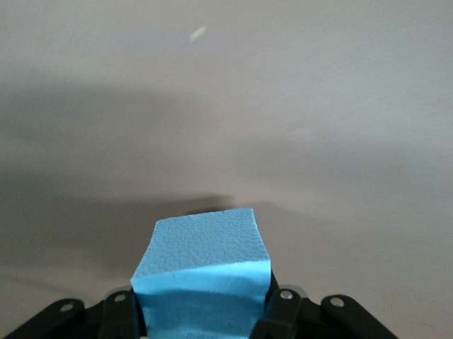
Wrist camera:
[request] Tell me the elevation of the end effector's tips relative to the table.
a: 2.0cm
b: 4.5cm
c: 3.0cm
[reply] b: 4.5cm
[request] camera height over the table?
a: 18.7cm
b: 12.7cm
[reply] a: 18.7cm
